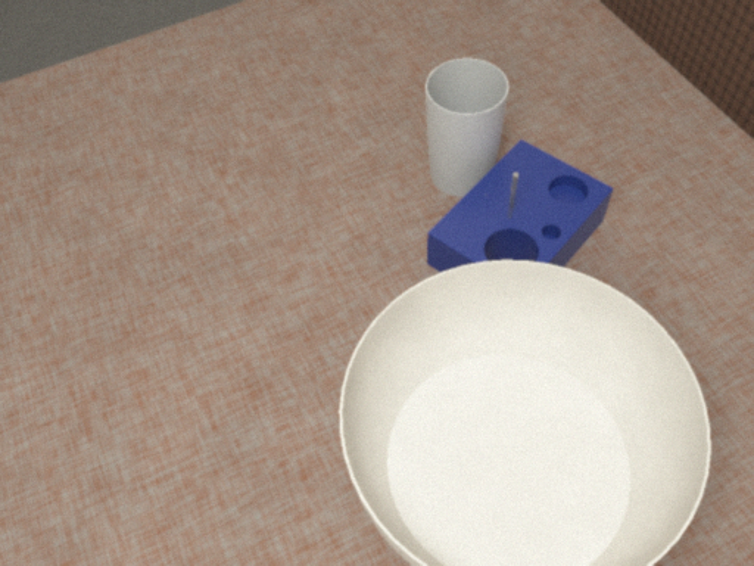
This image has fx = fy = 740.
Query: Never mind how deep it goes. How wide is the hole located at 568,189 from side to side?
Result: 4 cm.
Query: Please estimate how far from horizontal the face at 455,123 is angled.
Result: 89°.
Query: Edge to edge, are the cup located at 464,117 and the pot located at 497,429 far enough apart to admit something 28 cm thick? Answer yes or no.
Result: No.
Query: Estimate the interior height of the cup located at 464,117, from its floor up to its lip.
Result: 11 cm.
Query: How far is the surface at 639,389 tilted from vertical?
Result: 20°.
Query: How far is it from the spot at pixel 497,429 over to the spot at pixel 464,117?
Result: 27 cm.
